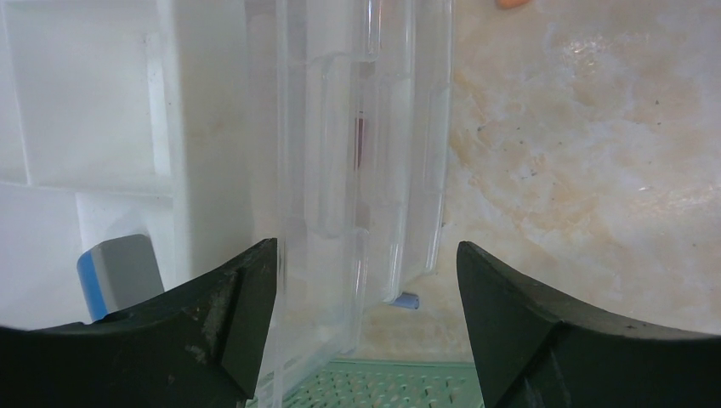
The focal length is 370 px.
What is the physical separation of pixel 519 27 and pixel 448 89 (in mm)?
64

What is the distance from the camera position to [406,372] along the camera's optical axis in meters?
0.335

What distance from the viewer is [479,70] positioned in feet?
0.906

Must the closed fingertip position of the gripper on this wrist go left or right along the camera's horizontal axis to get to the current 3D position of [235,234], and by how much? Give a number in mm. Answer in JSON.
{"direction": "left", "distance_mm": 48}

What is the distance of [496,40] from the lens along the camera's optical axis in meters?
0.267

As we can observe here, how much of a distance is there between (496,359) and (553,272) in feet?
0.635

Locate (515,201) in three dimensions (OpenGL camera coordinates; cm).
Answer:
(11.2, 0.2, -27.6)

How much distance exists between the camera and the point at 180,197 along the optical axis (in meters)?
0.118

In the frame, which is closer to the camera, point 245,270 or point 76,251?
point 245,270

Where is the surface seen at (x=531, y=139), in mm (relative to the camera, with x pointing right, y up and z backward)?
(119, 46, -263)

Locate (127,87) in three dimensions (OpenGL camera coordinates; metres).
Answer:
(-0.104, 0.051, -0.158)

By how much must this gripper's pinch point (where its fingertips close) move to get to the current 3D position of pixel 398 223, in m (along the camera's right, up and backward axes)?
(0.025, 0.004, -0.137)

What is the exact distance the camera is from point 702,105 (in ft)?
0.688

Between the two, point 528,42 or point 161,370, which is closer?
point 161,370

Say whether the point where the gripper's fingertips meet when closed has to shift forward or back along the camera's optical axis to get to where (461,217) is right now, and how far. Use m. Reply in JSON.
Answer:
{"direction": "forward", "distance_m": 0.153}

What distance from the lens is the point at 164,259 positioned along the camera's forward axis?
17.2 centimetres

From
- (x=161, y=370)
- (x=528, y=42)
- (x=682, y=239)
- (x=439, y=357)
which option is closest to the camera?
(x=161, y=370)

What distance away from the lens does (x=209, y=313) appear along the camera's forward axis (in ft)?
0.274

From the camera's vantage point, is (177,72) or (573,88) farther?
(573,88)

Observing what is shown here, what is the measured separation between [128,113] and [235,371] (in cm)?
12.6

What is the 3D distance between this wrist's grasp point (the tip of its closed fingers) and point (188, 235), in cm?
6.6

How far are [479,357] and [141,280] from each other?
150 mm

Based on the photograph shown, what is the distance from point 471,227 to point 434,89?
115mm

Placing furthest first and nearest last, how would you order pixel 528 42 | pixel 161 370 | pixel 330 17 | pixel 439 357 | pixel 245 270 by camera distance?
pixel 439 357
pixel 528 42
pixel 330 17
pixel 245 270
pixel 161 370

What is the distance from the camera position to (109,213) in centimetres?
19.7

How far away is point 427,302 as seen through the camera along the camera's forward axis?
33.2 centimetres

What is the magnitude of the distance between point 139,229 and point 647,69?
301 millimetres
